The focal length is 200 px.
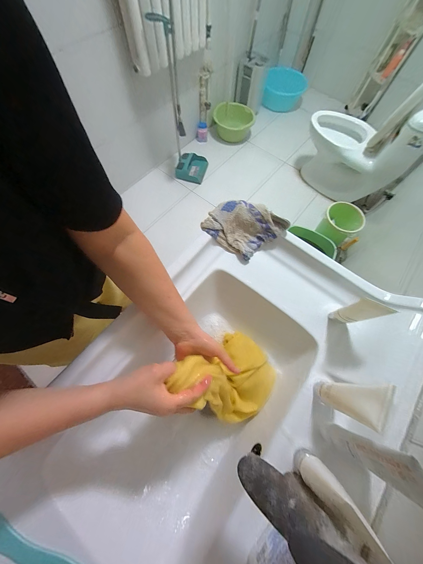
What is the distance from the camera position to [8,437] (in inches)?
8.96

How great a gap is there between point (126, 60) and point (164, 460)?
1.654 metres

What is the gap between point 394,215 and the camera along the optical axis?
1.143 meters

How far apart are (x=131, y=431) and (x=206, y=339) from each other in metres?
0.268

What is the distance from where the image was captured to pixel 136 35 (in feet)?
3.160

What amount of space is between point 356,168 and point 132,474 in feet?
6.401

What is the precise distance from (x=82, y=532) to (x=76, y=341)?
0.340 meters

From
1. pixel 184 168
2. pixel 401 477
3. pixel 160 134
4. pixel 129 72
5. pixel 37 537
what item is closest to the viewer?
pixel 401 477

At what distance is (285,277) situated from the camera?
0.462 meters

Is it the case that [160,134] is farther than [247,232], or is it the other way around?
[160,134]

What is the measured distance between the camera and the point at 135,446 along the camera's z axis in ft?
1.360

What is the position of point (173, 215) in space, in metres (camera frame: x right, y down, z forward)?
(-0.361, -0.627, 1.876)

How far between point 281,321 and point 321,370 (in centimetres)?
11.8

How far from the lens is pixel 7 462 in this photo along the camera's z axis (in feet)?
1.030

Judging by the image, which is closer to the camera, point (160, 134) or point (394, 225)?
point (394, 225)

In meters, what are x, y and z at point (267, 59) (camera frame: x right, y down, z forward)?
(0.482, -1.901, 1.699)

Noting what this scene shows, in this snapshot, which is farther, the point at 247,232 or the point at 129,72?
the point at 129,72

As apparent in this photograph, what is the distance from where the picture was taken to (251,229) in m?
0.475

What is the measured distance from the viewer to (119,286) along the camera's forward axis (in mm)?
333

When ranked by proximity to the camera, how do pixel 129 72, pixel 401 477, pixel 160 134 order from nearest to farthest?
pixel 401 477 < pixel 129 72 < pixel 160 134

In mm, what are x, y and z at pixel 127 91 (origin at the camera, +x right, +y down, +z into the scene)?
(-470, -1064, 1109)

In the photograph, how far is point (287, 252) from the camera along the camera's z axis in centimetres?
47.0

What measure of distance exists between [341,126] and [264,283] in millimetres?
1599
